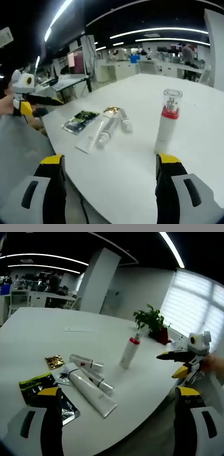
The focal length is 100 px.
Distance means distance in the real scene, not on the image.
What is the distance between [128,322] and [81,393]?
53.11 inches

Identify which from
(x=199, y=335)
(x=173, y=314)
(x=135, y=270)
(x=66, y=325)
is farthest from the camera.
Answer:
(x=135, y=270)

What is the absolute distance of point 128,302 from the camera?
3.126 m

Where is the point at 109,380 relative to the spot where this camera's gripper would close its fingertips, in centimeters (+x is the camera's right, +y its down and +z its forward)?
(-1.6, 7.6, 20.4)

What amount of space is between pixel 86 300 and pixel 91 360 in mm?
2849

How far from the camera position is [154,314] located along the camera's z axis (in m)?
1.008

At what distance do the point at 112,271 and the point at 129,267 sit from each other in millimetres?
995

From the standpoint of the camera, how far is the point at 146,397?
0.972 feet

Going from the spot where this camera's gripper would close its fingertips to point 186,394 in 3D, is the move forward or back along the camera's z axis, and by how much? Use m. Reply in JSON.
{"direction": "back", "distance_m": 0.051}

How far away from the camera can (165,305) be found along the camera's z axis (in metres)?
2.274

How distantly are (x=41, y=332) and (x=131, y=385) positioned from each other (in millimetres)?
508

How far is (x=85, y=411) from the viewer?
0.197 meters

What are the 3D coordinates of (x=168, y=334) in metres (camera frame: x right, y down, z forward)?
(1.447, -0.250, 2.263)

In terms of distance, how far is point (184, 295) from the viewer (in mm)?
1828

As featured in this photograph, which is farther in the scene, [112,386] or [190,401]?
[112,386]

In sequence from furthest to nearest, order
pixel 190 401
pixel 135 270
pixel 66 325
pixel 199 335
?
pixel 135 270
pixel 66 325
pixel 199 335
pixel 190 401

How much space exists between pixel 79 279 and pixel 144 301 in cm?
466.8

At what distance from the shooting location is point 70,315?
851mm

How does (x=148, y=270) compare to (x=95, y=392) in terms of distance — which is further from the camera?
(x=148, y=270)

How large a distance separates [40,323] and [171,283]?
304.2cm

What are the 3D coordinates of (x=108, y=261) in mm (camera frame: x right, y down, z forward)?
(-162, -2529, 2274)

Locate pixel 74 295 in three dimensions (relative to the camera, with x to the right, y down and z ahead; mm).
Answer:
(-1829, -2313, 4099)

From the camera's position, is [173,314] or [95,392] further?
[173,314]

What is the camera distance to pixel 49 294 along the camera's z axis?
7.116ft

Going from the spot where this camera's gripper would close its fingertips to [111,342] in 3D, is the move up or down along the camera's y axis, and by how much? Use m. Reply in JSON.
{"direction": "up", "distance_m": 0.058}

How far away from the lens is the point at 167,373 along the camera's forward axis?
19.30 inches

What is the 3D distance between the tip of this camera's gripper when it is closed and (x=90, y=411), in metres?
0.155
